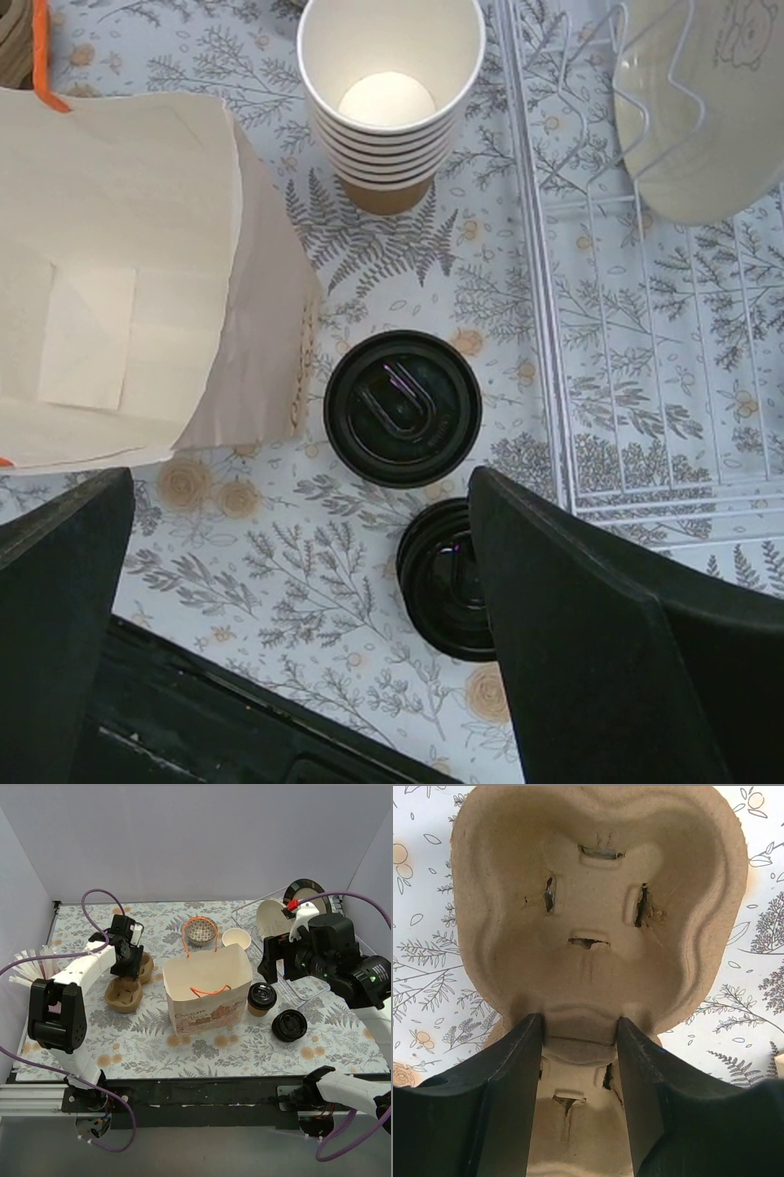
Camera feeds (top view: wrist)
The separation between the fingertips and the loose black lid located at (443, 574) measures 26.7 cm.
